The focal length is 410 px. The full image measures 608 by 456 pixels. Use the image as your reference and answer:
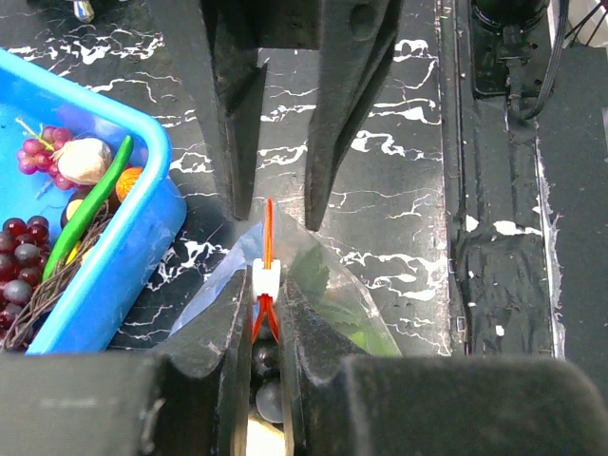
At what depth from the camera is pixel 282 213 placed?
391mm

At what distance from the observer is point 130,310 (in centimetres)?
39.8

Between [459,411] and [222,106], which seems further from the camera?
[222,106]

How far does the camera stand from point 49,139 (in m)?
0.429

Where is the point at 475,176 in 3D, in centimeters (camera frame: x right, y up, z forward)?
(15.7, 4.8, 39.1)

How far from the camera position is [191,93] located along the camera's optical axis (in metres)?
0.137

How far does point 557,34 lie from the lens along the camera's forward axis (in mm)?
404

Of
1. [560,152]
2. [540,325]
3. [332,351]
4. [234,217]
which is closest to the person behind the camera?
[332,351]

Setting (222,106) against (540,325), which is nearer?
(222,106)

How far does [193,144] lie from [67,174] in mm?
130

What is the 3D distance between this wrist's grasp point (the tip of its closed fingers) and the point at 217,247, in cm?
26.6

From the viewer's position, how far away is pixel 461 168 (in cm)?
39.5

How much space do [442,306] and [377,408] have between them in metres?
0.352

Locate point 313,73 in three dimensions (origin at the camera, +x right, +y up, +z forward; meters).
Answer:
(0.010, 0.166, 0.445)

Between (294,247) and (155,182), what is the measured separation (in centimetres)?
14.7

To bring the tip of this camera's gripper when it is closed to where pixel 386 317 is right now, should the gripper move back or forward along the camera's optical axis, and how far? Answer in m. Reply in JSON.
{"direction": "forward", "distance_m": 0.216}

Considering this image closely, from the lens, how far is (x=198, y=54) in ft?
0.418

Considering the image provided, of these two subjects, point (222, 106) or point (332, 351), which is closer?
point (332, 351)

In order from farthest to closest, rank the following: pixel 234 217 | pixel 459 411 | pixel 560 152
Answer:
1. pixel 560 152
2. pixel 234 217
3. pixel 459 411

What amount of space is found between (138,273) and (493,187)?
332 mm

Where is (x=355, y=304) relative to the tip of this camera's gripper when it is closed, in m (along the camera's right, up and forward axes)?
(0.059, -0.047, 0.219)

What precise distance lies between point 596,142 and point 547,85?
6.6cm

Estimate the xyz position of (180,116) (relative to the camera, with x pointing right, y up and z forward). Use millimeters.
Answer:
(-140, 126, 455)

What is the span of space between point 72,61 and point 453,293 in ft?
1.716

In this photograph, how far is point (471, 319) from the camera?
0.358m

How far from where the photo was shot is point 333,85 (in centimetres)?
12.4

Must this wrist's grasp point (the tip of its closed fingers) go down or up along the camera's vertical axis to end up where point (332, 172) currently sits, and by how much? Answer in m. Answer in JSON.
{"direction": "up", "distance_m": 0.040}
